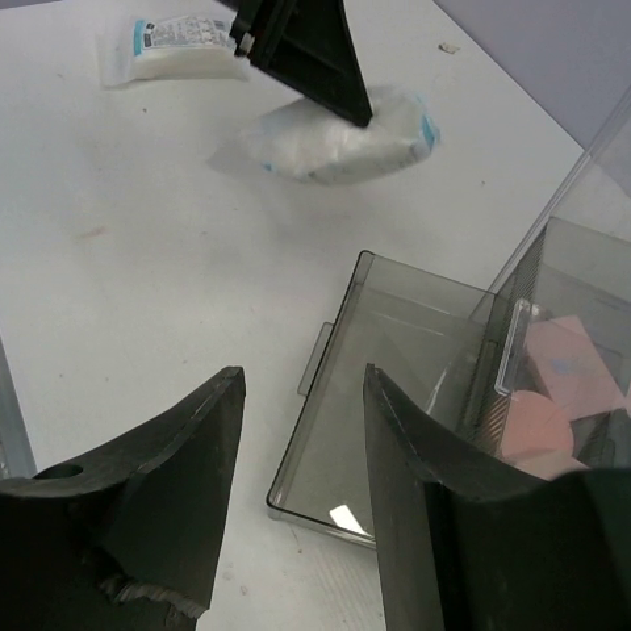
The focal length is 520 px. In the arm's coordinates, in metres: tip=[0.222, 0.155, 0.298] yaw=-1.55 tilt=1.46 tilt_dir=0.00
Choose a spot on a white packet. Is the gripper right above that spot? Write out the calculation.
White packet: pixel (300, 141)
Going straight down, the gripper lands at: (264, 545)
Error right in the picture ≈ 0.002 m
Error up in the picture ≈ 0.231 m
Picture right, in the arm's axes = (cos(yaw), sin(yaw)) = (cos(-1.55), sin(-1.55)) = (0.021, -1.000)
Picture up, in the arm's axes = (-sin(yaw), cos(yaw)) = (1.000, 0.021)
Move = error right × picture right + error up × picture up = 0.002 × (0.021, -1.000) + 0.231 × (1.000, 0.021) = (0.231, 0.003) m
New position = tip + move = (0.222, 0.155) + (0.231, 0.003) = (0.453, 0.158) m
Length of the move = √(0.231² + 0.003²) = 0.231 m
Lined up (within 0.02 m)? 0.231 ≥ 0.02, so no
